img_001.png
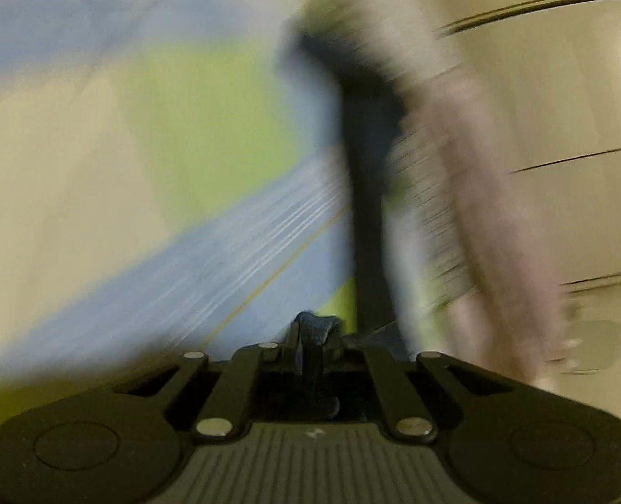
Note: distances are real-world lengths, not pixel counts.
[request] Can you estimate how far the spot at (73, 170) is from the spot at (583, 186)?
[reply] 216 cm.
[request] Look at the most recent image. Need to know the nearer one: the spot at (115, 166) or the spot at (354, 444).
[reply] The spot at (354, 444).
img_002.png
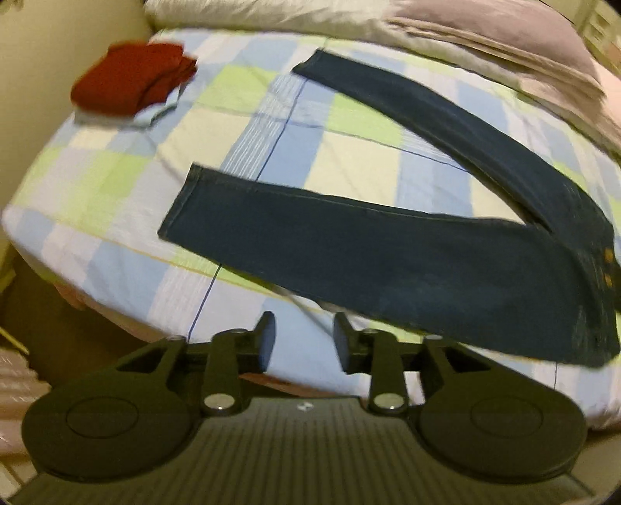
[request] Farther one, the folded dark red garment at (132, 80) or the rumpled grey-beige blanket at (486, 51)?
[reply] The rumpled grey-beige blanket.
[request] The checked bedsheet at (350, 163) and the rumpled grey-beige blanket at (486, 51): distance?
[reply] 62 cm.
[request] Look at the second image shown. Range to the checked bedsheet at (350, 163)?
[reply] 42 cm.
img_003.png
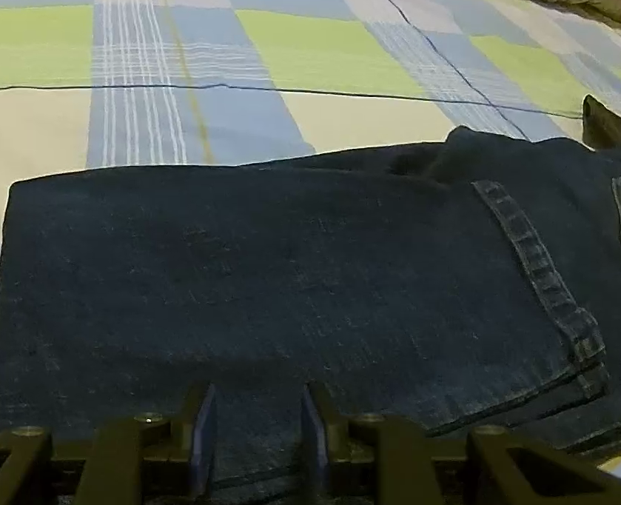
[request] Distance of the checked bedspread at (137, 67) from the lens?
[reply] 40 cm.
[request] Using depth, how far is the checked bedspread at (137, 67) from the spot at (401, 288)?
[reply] 28 cm.
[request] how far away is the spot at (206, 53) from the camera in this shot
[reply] 43 cm.
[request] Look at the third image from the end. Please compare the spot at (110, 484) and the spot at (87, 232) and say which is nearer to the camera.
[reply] The spot at (110, 484).
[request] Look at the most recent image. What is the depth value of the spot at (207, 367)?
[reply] 20 cm.
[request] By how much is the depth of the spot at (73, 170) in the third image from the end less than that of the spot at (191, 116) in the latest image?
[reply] 22 cm.
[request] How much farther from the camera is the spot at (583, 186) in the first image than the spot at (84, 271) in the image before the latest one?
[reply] 113 cm.
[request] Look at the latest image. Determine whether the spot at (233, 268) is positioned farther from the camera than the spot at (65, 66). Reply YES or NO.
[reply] NO.
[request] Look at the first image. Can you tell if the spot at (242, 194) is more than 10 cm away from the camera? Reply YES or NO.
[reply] YES.
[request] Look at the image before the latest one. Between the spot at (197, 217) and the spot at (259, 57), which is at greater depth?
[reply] The spot at (259, 57).
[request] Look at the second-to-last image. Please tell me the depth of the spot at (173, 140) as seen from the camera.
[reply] 43 cm.
